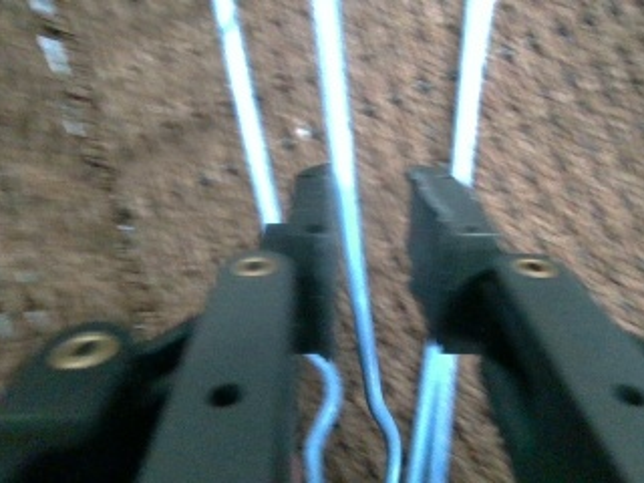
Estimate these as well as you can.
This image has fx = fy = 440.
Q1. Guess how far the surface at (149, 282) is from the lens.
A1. 159 mm.

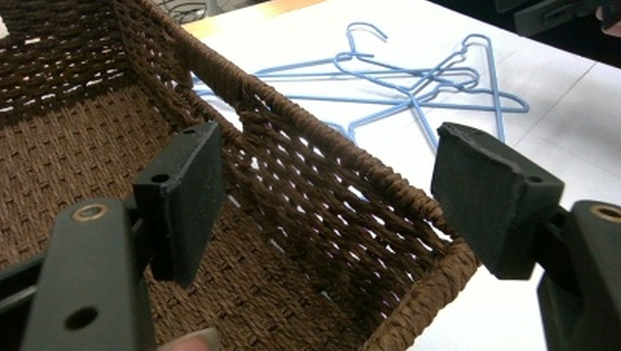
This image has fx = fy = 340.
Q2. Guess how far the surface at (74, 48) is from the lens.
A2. 321 mm.

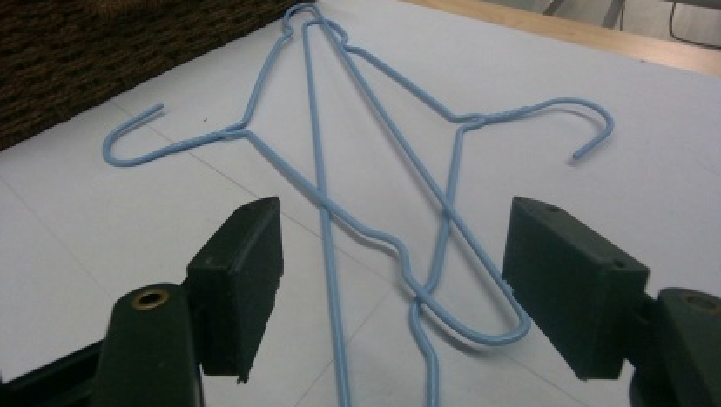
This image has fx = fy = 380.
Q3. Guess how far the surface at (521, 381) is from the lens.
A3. 155 mm.

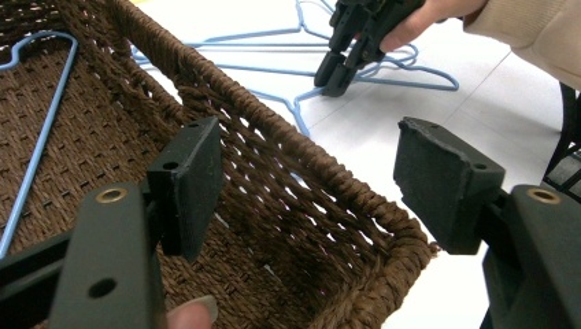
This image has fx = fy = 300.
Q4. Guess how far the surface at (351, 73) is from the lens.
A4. 309 mm.

